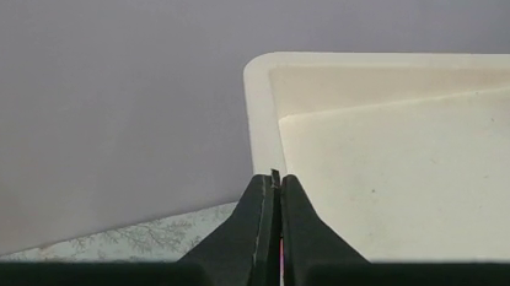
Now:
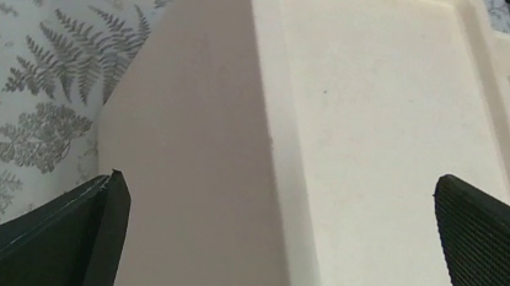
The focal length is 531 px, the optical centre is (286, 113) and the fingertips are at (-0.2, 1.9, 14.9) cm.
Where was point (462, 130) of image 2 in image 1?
out of view
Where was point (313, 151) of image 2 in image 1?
[363, 245]
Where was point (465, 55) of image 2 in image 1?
out of view
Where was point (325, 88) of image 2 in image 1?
[373, 188]
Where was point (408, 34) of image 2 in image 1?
[474, 123]
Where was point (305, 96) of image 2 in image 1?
[349, 199]
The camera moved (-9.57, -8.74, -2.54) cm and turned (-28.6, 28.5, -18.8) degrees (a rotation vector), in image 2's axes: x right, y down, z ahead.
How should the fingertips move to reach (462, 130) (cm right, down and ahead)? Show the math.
In image 1: out of view, so can't triangulate
Estimated depth ≈ 30.5 cm
Right of the camera = (x − centre x) × depth ÷ focal length = (462 − 286) × 30.5 ÷ 531 = 10.1 cm
Down from the camera = (y − centre y) × depth ÷ focal length = (130 − 113) × 30.5 ÷ 531 = 1.0 cm
Offset = (right, down, depth) − fingertips = (10.1, 1.0, 30.5) − (-0.2, 1.9, 14.9) = (10.3, -0.9, 15.6) cm
Between the fingers? no
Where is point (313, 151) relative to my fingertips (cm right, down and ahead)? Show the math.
In image 1: (363, 245)
Lens distortion: small
With the camera's turn undone = (363, 245) rotated by (28.6, -28.5, 18.8) degrees = (85, -55)
Shift in x = 85 − 313 = -228 px
Pixels from centre = 85 − 286 = -201 px
Depth = (focal length × move right − pixels from centre × move ahead) ÷ shift = (531 × (-9.57) − (-201) × (-2.54)) ÷ (-228) = (-5081.67 − 510.54) ÷ (-228) = -5592.21 ÷ (-228) = 24.5 cm
Right of the camera = (x − centre x) × depth ÷ focal length = (313 − 286) × 24.5 ÷ 531 = 1.2 cm
Down from the camera = (y − centre y) × depth ÷ focal length = (151 − 113) × 24.5 ÷ 531 = 1.8 cm
Offset = (right, down, depth) − fingertips = (1.2, 1.8, 24.5) − (-0.2, 1.9, 14.9) = (1.4, -0.1, 9.6) cm
Between the fingers? no
